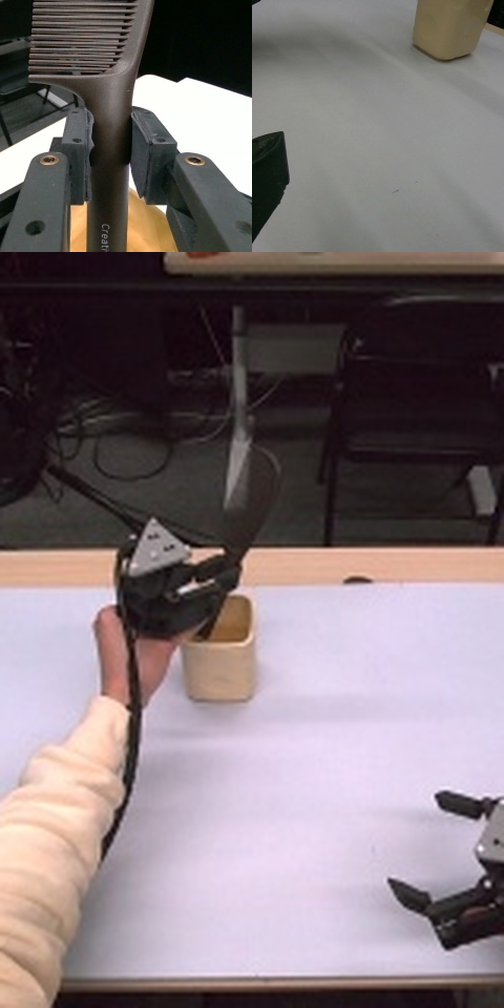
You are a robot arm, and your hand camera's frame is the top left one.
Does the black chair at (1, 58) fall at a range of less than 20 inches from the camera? No
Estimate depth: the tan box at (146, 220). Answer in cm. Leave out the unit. 15.2
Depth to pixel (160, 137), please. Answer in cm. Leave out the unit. 8.5
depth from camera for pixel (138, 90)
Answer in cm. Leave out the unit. 52.4
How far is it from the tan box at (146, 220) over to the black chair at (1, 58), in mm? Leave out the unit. 1299
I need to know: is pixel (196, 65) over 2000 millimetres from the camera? No
